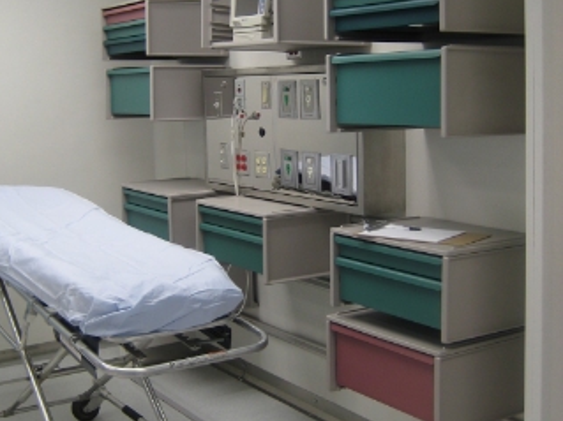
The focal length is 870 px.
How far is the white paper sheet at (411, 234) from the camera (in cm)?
307.6
